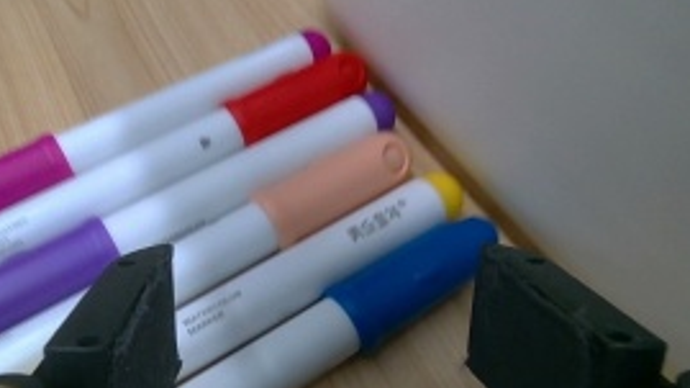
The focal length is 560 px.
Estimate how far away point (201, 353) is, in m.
0.12
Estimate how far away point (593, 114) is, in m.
0.11
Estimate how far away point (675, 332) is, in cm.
11.4
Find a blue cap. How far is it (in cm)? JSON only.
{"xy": [388, 294], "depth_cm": 13.1}
